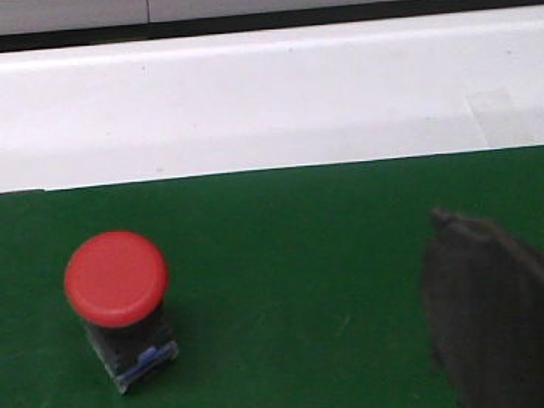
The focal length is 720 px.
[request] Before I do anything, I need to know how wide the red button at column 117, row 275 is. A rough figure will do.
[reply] Close to 4 centimetres.
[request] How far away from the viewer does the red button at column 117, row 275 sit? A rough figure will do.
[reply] Its depth is about 28 centimetres.
